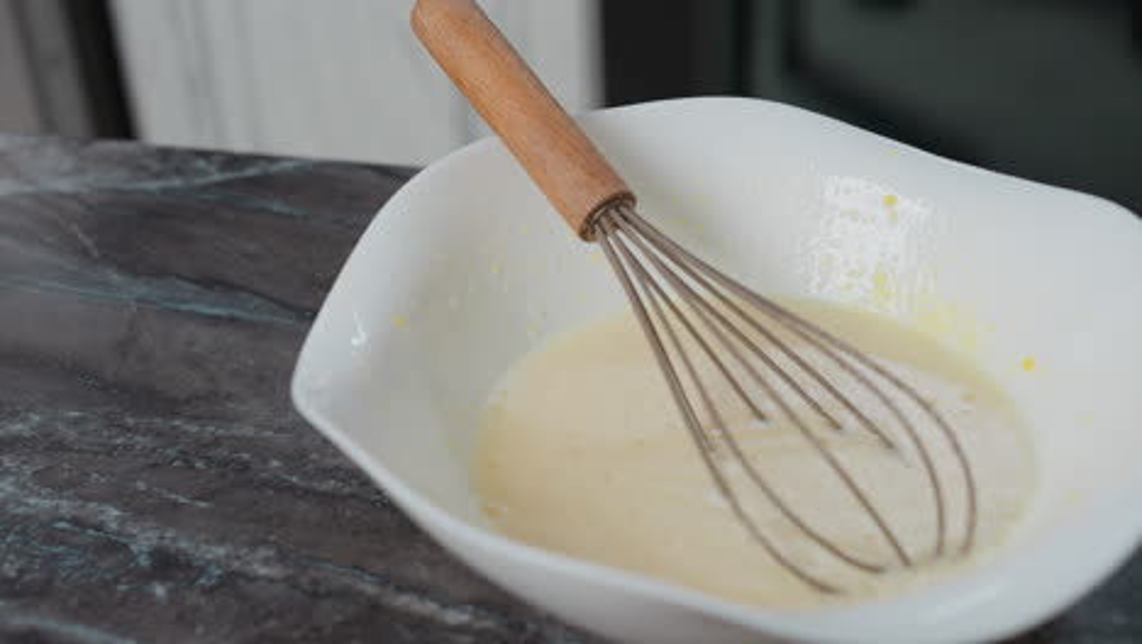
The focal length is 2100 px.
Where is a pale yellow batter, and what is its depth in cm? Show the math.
Position in the image: (669, 508)
Edge pixels: (479, 454), (1030, 479)
Size in pixels = sqrt((1030 - 479)**2 + (479 - 454)**2) = 552 px
Physical size ~ 15.0 cm
Distance from the camera = focal length * physical size / size in pixels = 2100 * 15.0 / 552 = 57.1 cm
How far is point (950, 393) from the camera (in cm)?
60.2
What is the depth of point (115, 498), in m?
0.592
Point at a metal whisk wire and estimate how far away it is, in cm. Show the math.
Position in the image: (711, 306)
Edge pixels: (594, 223), (965, 550)
Size in pixels = sqrt((965 - 594)**2 + (550 - 223)**2) = 495 px
Physical size ~ 14.5 cm
Distance from the camera = focal length * physical size / size in pixels = 2100 * 14.5 / 495 = 61.5 cm
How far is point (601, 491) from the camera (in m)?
0.564
